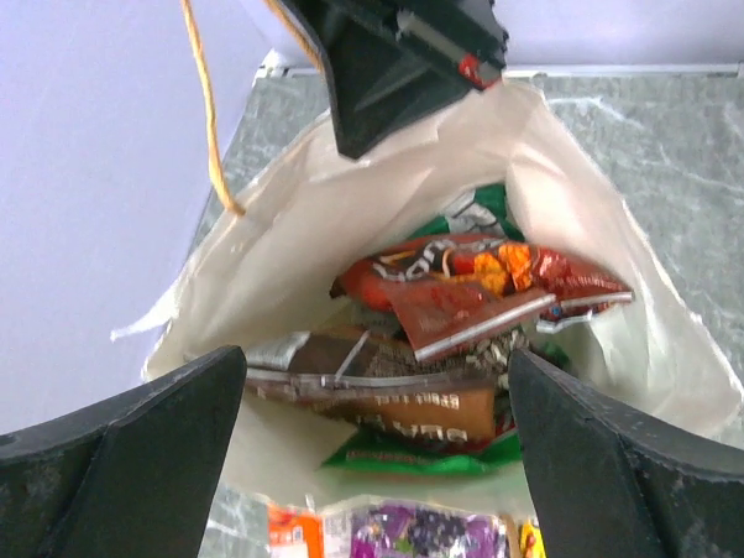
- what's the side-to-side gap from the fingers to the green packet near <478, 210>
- Right 7.9 centimeters
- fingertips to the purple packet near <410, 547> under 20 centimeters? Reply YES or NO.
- NO
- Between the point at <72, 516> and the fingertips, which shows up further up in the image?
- The fingertips
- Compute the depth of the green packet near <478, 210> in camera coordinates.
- About 47.9 centimeters
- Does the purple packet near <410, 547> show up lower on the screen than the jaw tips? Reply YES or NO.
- YES
